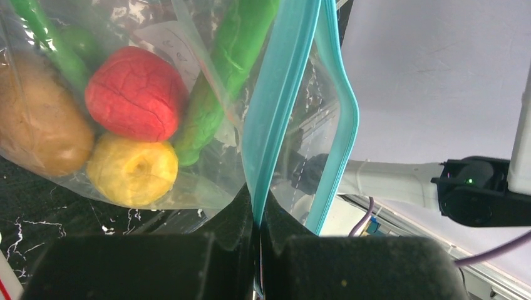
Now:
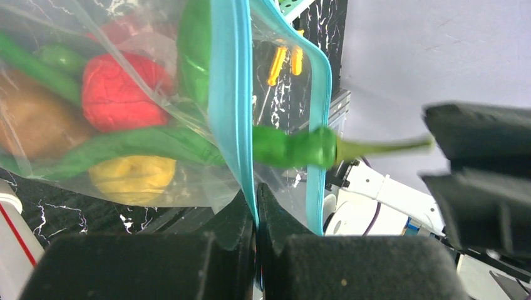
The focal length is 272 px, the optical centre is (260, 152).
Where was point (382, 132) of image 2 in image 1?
[365, 142]
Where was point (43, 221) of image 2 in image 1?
[20, 238]
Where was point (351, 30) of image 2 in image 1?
[350, 40]
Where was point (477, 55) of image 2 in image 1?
[465, 85]
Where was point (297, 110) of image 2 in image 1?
hidden
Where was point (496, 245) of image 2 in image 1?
moved
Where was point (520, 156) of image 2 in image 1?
moved
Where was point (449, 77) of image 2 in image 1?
[436, 102]
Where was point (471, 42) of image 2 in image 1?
[462, 72]
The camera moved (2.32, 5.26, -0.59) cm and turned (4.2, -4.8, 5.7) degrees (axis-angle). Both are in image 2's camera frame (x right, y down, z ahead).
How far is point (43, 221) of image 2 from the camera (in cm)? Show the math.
In image 1: (20, 238)
Lens distortion: small
With the camera's turn undone = (20, 238) rotated by (-4.2, 4.8, -5.7) degrees = (62, 276)
Parallax in y = 276 - 221 = 55 px
Pixels from centre = 276 - 152 = 124 px
Depth = (focal length × move down - pixels from centre × move ahead) / parallax = (272 × 5.26 - 124 × (-0.59)) / 55 = (1430.72 - (-73.16)) / 55 = 1503.88 / 55 = 27.3 cm
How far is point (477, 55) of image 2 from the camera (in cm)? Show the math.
In image 1: (465, 85)
Lens distortion: small
With the camera's turn undone = (465, 85) rotated by (-4.2, 4.8, -5.7) degrees = (491, 80)
Parallax in y = 80 - 55 = 25 px
Pixels from centre = 80 - 152 = -72 px
Depth = (focal length × move down - pixels from centre × move ahead) / parallax = (272 × 5.26 - (-72) × (-0.59)) / 25 = (1430.72 - 42.48) / 25 = 1388.24 / 25 = 55.5 cm
